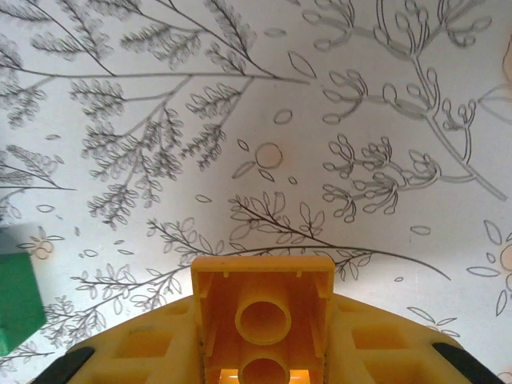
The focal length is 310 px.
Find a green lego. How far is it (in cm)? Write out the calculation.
Position in the image: (22, 311)
Endpoints: (22, 253), (22, 342)
Size in pixels = 342 − 253 = 89 px
Real size ≈ 3.3 cm
Distance = focal length × real size / size in pixels = 310 × 3.3 / 89 = 11.5 cm
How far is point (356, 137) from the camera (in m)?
0.103
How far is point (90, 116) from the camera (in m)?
0.108
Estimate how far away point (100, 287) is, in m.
0.122
